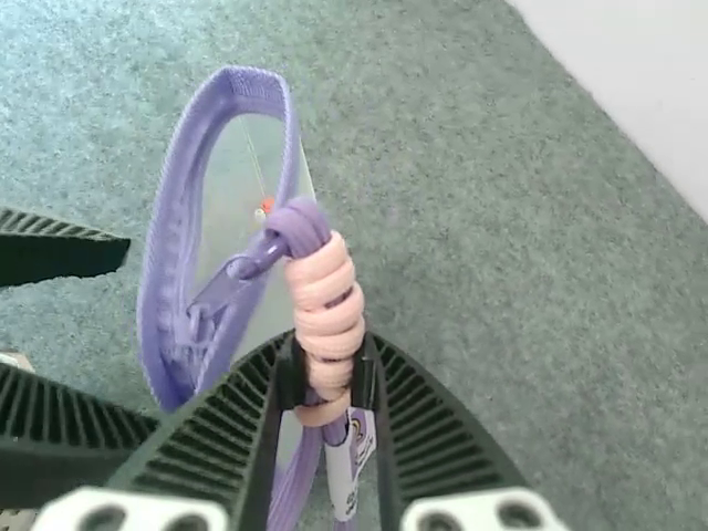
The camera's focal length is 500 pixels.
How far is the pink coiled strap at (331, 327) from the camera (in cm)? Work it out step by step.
True size ≈ 1.6 cm
Endpoints: (295, 331), (365, 325)
Size in pixels = √((365 − 295)² + (331 − 325)²) = 70 px
Distance from the camera = focal length × true size ÷ size in pixels = 500 × 1.6 ÷ 70 = 11.4 cm
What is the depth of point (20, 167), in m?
0.350
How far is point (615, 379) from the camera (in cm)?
37.7
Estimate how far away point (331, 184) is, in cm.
39.0
